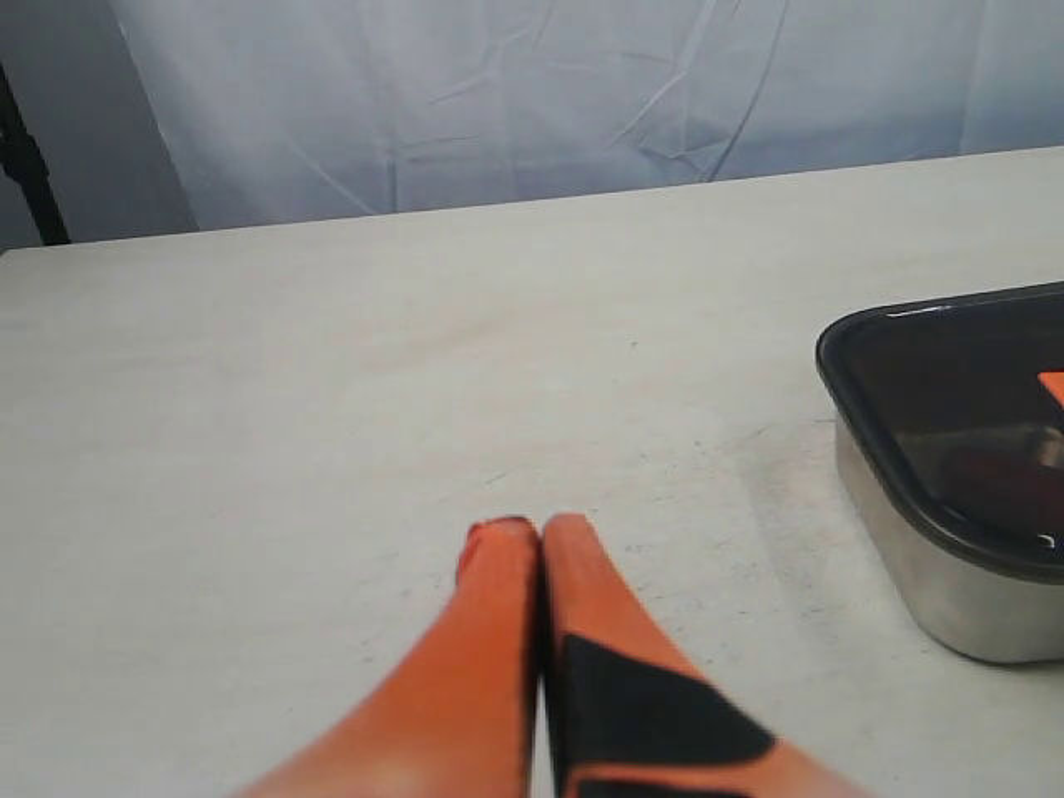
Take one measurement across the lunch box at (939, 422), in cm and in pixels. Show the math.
Actual span ≈ 14.9 cm
Endpoints: (939, 300), (939, 642)
Span in the image = 642 − 300 = 342 px
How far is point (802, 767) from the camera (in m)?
0.062
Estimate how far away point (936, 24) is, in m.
0.685
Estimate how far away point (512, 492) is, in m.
0.393
